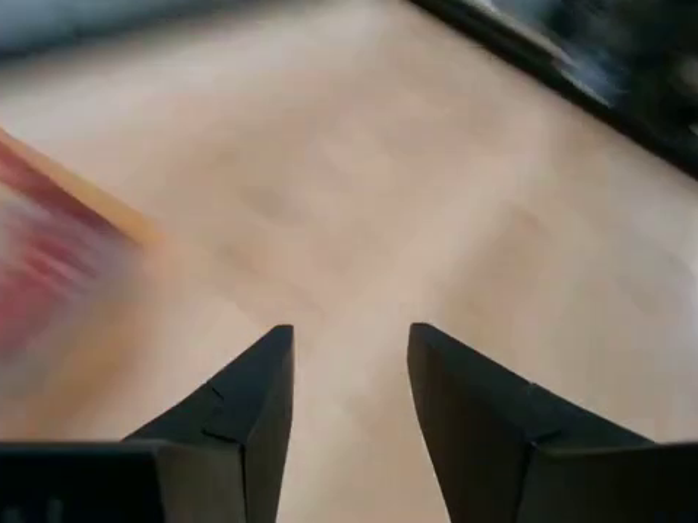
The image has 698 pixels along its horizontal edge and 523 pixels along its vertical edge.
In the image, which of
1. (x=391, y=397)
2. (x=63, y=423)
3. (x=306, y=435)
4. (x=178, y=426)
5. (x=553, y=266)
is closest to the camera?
(x=178, y=426)

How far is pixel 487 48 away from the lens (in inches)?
25.02

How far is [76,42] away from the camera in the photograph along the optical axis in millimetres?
337

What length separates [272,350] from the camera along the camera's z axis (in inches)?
3.39

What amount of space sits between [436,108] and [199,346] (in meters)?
0.358

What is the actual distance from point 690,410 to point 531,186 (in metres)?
0.213

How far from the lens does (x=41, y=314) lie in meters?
0.142

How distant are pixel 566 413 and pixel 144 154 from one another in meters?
0.296

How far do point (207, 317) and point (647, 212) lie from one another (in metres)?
0.454

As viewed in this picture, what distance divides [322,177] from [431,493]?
0.218 meters

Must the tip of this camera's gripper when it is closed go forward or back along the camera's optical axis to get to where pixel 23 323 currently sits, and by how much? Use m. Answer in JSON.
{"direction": "forward", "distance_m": 0.028}

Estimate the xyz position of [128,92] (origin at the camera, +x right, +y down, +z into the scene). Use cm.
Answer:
(-16.0, -12.3, 33.0)

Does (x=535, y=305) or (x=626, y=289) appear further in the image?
(x=626, y=289)

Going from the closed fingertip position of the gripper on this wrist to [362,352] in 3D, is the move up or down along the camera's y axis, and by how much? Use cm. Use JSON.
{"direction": "down", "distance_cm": 3.0}

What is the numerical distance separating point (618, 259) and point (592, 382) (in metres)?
0.152

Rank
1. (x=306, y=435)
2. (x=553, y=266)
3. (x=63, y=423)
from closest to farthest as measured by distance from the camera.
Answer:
(x=63, y=423) → (x=306, y=435) → (x=553, y=266)

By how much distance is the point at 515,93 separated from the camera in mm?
574

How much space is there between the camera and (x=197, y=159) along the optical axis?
31.1cm

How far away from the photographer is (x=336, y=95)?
1.411 ft

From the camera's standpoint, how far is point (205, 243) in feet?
0.879

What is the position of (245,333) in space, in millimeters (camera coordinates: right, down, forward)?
(-54, 37, 240)

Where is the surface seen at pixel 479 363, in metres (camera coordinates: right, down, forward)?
(0.022, 0.017, 0.082)

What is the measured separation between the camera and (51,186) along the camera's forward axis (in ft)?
0.569

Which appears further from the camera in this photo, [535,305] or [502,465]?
[535,305]

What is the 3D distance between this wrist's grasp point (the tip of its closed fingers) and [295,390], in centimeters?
13.1

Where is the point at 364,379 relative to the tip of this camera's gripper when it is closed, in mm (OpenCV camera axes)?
(7, 42, 139)

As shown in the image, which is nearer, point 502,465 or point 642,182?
point 502,465
